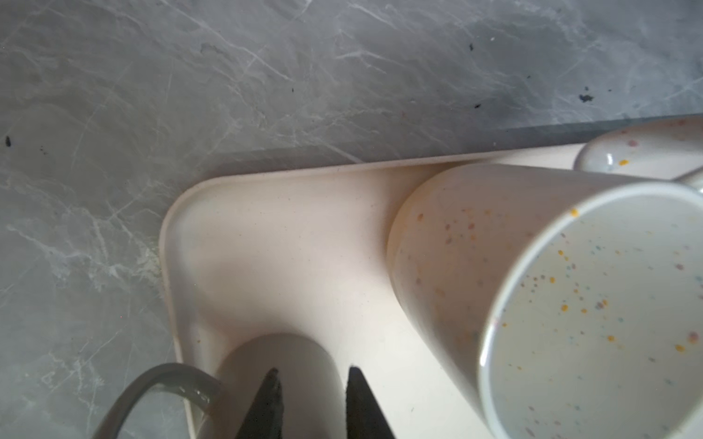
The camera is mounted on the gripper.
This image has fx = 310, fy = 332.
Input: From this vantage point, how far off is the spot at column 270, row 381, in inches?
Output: Approx. 3.4 in.
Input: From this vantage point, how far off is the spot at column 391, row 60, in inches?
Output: Approx. 6.5 in.
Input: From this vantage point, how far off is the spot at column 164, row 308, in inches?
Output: Approx. 6.5 in.
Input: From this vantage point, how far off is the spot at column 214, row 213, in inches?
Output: Approx. 6.2 in.
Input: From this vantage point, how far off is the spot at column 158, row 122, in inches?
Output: Approx. 5.7 in.
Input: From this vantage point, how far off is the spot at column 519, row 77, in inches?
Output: Approx. 7.2 in.
